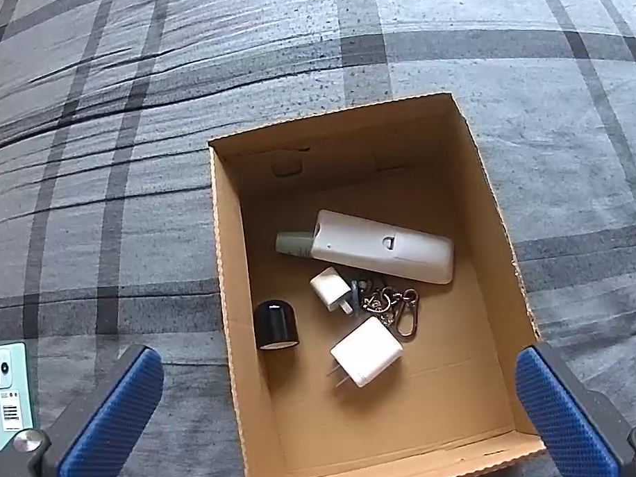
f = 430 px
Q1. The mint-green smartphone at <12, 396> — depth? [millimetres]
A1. 360 millimetres

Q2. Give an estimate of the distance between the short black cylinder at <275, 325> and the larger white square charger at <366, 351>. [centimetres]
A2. 7.9 centimetres

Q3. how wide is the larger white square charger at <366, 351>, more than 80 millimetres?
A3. No

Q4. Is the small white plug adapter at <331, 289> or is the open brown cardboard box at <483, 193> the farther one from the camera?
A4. The small white plug adapter

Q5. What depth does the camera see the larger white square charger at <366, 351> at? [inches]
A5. 13.7 inches

